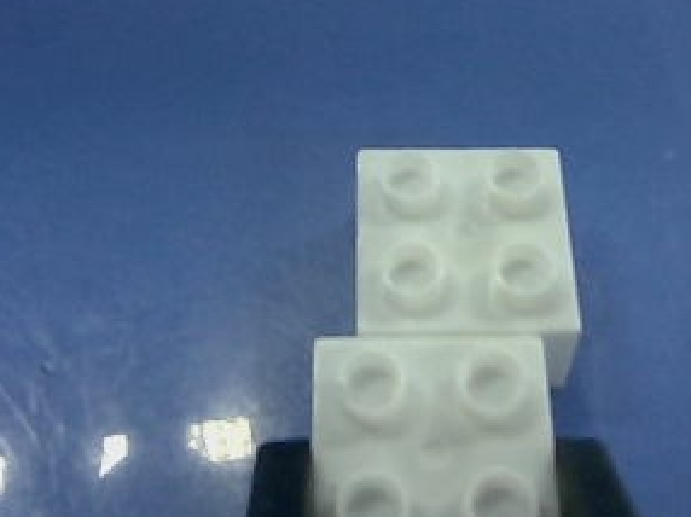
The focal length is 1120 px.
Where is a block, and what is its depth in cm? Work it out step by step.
Position in the image: (431, 431)
Opposite edges: (315, 472), (554, 472)
Apparent size = 554 - 315 = 239 px
Physical size: about 3.1 cm
Distance from the camera = focal length * physical size / apparent size = 1120 * 3.1 / 239 = 14.5 cm
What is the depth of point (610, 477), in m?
0.140
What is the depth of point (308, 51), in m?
0.216
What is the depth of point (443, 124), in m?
0.205
